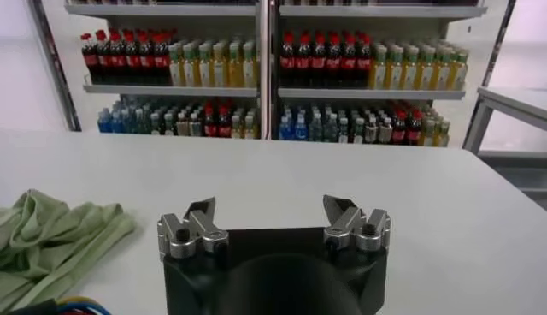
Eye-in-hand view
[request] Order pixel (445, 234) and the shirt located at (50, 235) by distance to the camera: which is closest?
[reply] shirt located at (50, 235)
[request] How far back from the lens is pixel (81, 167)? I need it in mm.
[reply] 505
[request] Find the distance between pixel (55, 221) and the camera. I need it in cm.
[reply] 31.2
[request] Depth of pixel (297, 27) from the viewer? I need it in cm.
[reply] 152.1
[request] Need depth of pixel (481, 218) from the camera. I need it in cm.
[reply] 39.5
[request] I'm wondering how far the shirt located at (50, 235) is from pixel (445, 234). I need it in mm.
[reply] 466
